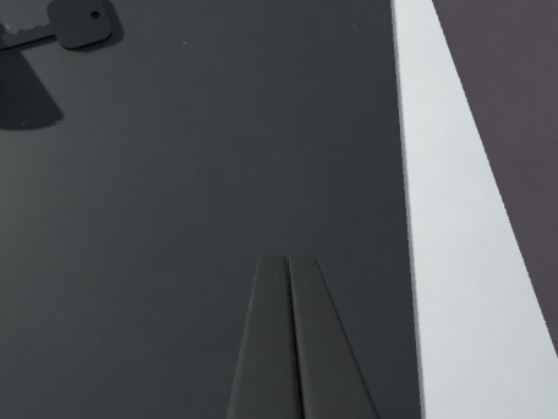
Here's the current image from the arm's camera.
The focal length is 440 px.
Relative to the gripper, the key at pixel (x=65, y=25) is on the left.
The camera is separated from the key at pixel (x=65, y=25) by 19.8 centimeters.
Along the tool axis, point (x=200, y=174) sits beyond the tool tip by 7.8 centimeters.
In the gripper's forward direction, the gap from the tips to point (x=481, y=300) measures 5.7 centimeters.
